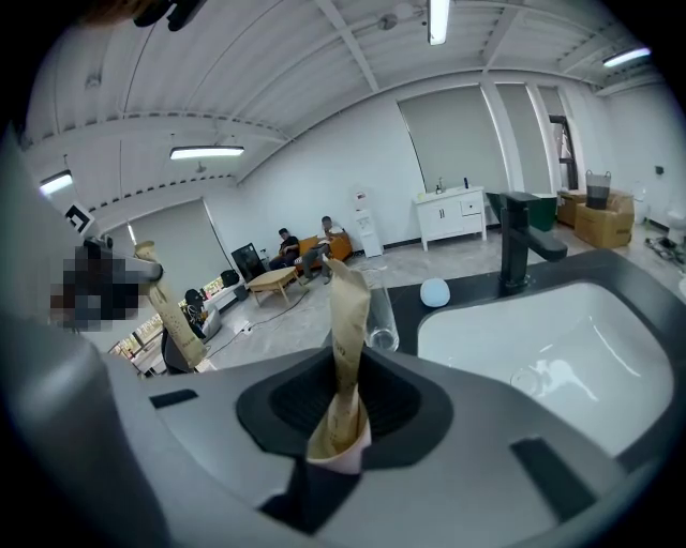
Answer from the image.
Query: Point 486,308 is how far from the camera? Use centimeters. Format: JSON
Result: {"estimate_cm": 24.2}
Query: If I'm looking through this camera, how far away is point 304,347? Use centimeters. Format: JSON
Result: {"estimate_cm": 138.1}
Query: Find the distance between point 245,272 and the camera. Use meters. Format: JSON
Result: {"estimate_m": 3.276}
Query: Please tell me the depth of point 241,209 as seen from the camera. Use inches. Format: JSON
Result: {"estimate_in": 142.6}
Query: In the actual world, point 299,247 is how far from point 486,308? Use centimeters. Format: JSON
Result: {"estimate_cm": 360.1}
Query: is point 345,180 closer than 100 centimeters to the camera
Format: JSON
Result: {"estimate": false}
